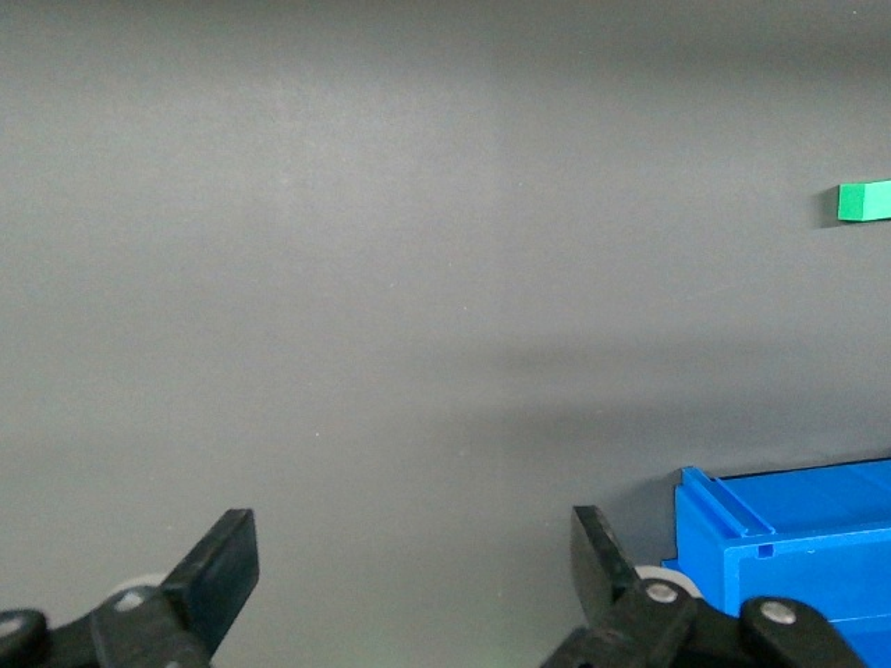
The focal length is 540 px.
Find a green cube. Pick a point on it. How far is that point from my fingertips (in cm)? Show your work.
Where the fingertips would meet: at (415, 543), depth ≈ 16.4 cm
Green cube: at (866, 202), depth ≈ 51.0 cm
Forward = object depth − fingertip depth = 51.0 − 16.4 = 34.6 cm
Right of the fingertips ≈ 40.8 cm
Down from the fingertips ≈ -19.3 cm
Distance = √(forward² + right² + down²) = √(34.6² + 40.8² + (-19.3)²) = 56.9 cm
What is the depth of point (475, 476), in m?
0.603
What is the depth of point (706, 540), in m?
0.522
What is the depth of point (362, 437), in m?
0.592
